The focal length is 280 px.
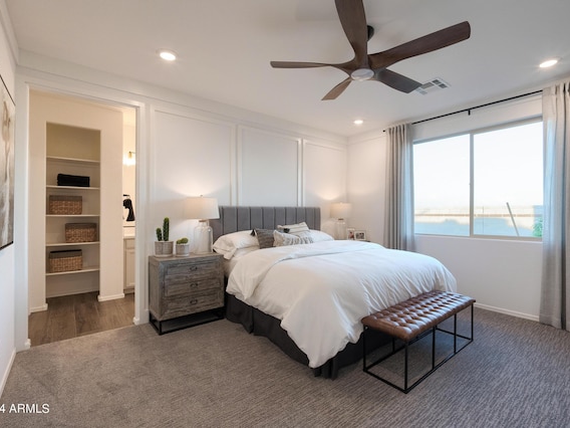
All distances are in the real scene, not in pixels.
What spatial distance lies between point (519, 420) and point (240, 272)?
2436 millimetres

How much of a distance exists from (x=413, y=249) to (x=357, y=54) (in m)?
3.10

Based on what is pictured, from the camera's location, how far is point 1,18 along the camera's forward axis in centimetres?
212

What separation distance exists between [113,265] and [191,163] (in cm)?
197

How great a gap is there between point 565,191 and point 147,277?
470 cm

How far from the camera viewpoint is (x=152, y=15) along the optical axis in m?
2.19

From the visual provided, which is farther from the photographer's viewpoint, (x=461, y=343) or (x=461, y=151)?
(x=461, y=151)

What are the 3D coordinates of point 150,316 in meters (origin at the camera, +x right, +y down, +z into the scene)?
(-1.54, 1.18, 3.34)

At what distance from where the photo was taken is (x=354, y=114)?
421 centimetres

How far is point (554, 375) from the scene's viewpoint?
210 cm

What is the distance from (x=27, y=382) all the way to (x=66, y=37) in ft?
9.01

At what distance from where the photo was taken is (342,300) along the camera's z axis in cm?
213

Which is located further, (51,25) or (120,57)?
(120,57)

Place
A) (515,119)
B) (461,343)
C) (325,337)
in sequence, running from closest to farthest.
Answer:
1. (325,337)
2. (461,343)
3. (515,119)

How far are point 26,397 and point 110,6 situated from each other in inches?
109

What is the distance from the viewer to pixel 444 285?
2.93 m

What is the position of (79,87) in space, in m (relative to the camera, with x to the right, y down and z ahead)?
(-2.06, -1.27, 2.97)

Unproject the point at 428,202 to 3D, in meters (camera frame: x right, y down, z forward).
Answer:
(2.27, -0.18, 4.40)

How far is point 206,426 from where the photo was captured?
170 centimetres

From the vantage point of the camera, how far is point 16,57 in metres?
2.64

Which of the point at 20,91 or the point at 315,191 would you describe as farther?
the point at 315,191

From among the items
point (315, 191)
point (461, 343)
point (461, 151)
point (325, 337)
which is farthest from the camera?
point (315, 191)

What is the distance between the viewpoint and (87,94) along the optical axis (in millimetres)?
3019
